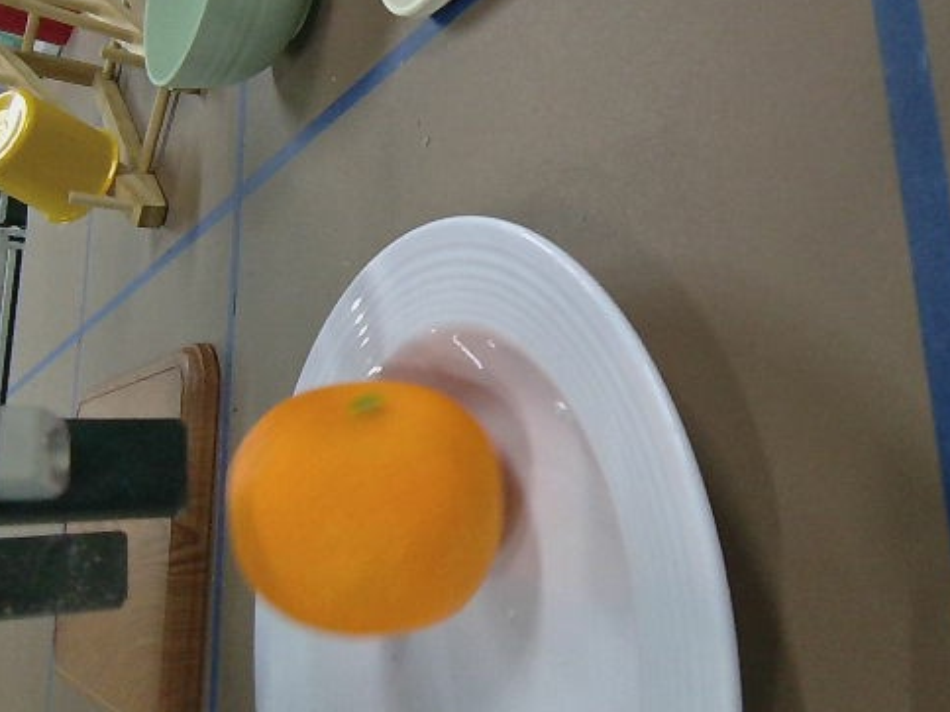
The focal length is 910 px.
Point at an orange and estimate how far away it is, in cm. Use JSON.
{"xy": [364, 485], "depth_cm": 23.5}
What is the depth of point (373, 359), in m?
0.288
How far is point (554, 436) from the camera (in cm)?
24.2
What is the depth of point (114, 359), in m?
0.697
